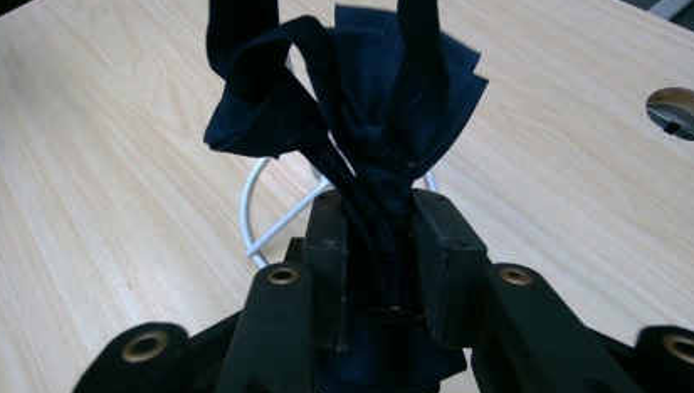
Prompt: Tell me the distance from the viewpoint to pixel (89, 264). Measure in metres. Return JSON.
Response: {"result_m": 0.251}

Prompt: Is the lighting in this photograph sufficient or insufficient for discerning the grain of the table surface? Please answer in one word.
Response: Sufficient

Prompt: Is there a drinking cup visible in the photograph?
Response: No, there is none.

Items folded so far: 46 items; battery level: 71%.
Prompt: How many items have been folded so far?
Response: A total of 46 items have been folded so far.

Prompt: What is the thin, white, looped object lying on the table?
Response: It appears to be a white cable or cord.

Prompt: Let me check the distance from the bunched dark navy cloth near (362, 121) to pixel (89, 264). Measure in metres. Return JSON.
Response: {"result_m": 0.249}

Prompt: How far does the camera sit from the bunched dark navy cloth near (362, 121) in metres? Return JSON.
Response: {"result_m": 0.094}

